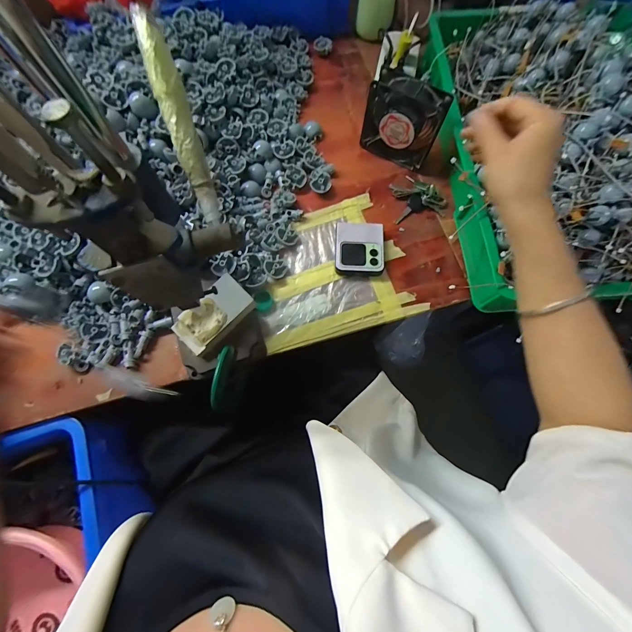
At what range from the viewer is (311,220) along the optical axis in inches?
20.71

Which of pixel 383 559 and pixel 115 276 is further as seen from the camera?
pixel 115 276

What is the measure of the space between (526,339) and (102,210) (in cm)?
38.3

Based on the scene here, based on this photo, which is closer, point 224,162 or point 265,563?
point 265,563

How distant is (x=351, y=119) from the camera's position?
23.68 inches

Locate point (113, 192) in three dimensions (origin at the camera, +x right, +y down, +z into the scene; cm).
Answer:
(-12.4, -7.5, 18.6)

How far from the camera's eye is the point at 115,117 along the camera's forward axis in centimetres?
45.8

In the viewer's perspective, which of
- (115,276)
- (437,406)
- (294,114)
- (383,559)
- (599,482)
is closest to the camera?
(383,559)

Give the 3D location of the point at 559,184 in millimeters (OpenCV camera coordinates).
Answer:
(339, -183, 421)

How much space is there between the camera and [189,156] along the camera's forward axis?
0.275 m

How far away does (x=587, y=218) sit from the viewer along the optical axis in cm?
40.4

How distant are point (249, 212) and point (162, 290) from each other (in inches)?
10.77

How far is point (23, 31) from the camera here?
19.2 cm

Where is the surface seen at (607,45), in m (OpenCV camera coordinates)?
(0.414, -0.384, 0.430)

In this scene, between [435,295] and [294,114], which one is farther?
[294,114]

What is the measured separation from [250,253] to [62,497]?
59.5cm

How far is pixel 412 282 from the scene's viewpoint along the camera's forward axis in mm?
494

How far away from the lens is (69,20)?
2.027 ft

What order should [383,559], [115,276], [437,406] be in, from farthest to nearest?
[437,406] → [115,276] → [383,559]

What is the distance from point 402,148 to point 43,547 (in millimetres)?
882

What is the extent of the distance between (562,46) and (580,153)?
0.639 ft

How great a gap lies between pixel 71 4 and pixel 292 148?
1.753 ft

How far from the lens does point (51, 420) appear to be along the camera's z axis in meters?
0.453
